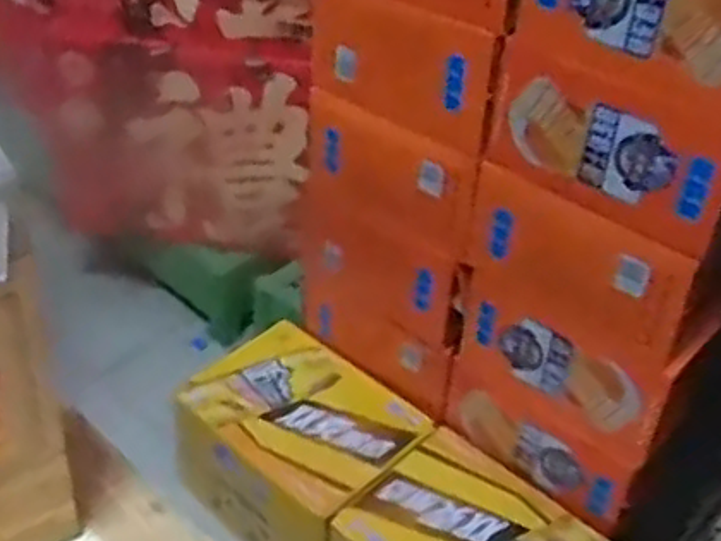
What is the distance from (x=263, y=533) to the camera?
1.237 metres

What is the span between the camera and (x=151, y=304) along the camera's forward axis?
1657mm

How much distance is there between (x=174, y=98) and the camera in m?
1.383

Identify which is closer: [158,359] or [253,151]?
[253,151]

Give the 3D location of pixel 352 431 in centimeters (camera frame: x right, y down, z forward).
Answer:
(-1.2, 19.7, 121.0)

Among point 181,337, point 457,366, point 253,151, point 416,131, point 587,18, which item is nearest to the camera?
point 587,18

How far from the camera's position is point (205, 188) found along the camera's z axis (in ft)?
4.855

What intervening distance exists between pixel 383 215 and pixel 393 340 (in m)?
0.177

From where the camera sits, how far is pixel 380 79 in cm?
104.3

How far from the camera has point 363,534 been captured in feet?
3.587

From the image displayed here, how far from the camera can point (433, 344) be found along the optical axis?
1.194 metres

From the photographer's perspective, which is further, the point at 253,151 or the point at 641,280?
the point at 253,151

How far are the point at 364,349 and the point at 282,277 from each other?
25.0cm

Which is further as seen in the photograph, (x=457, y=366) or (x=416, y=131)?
(x=457, y=366)

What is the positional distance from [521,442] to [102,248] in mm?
827

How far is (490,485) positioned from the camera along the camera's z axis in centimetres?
116.4

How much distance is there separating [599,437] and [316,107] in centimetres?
48.8

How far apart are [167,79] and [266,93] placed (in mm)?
160

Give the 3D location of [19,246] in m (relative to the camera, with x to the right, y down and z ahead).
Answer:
(-0.178, -0.012, 0.491)

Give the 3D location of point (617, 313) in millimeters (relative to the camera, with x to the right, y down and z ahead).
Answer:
(249, 41, 989)

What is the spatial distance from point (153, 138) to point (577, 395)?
743 millimetres

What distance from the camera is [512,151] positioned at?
3.216 feet

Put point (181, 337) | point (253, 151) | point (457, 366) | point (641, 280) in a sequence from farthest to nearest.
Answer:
point (181, 337), point (253, 151), point (457, 366), point (641, 280)
